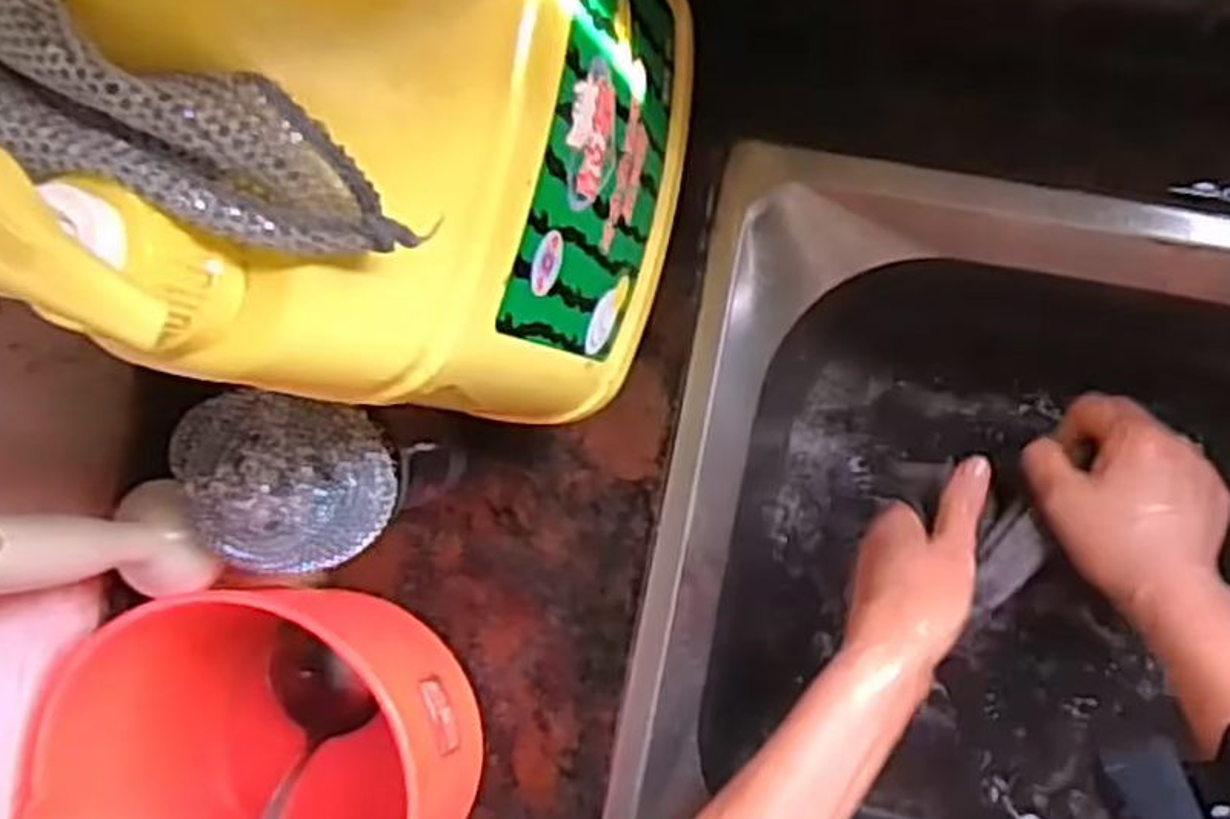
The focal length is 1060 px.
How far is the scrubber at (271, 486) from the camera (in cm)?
42.9
